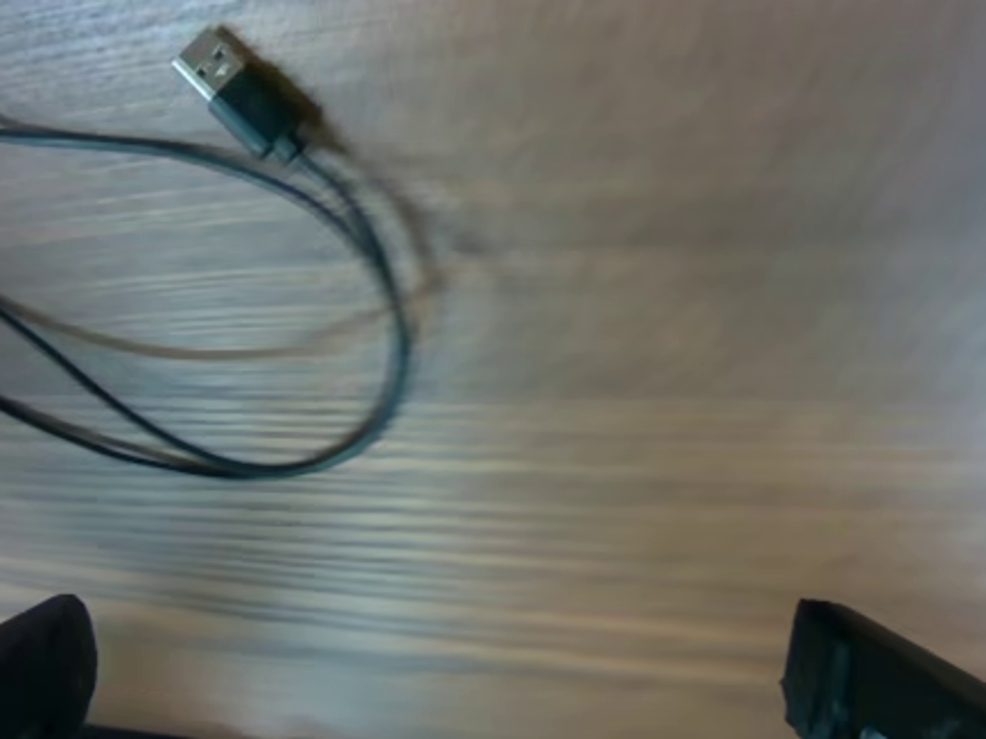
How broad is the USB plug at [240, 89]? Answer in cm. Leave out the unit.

1.7

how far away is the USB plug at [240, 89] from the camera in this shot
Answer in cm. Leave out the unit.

17.4

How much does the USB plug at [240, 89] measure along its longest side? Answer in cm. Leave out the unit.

3.6

